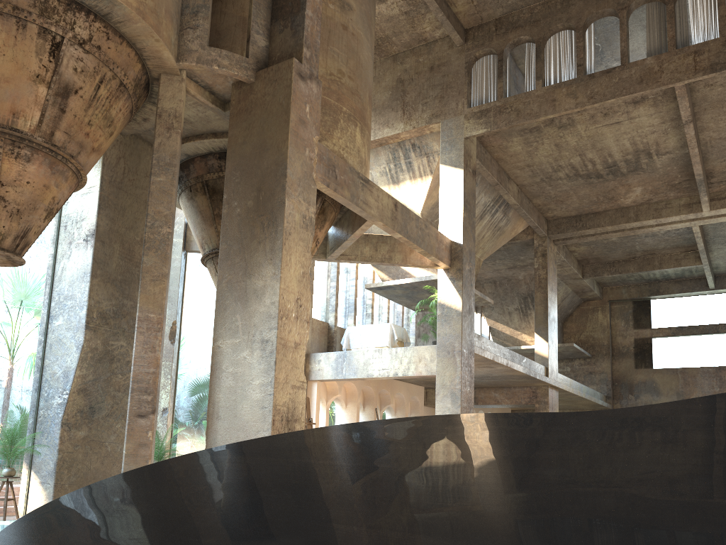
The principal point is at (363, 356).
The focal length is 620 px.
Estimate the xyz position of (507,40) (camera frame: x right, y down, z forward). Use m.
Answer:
(3.30, -7.21, 14.20)

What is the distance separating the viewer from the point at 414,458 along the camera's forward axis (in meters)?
0.93

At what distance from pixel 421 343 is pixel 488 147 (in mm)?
8145

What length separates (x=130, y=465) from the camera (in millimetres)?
7467

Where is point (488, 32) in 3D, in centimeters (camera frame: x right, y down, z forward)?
(293, -755, 1450)

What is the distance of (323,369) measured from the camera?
1606cm

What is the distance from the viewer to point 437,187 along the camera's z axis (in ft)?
53.4

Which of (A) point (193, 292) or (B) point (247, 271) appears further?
(A) point (193, 292)

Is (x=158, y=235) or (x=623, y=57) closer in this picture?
(x=158, y=235)

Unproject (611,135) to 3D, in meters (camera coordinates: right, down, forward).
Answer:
(6.05, -5.39, 15.17)

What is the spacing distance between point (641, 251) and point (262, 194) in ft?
63.7

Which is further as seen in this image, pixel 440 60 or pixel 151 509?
pixel 440 60

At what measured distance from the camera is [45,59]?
6.98 metres

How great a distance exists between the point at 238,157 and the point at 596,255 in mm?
19003

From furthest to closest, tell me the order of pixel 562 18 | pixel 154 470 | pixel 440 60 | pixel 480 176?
pixel 480 176 → pixel 440 60 → pixel 562 18 → pixel 154 470

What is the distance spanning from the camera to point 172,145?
8.15 m

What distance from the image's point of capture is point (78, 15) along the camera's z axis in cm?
704

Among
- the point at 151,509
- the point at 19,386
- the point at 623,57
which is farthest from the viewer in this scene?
the point at 19,386

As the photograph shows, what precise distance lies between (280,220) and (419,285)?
9.95m

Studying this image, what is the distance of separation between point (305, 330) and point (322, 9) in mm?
6232

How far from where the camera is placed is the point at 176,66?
26.6ft

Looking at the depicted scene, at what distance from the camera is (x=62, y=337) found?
9.48 metres

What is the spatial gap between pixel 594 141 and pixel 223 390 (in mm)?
12208
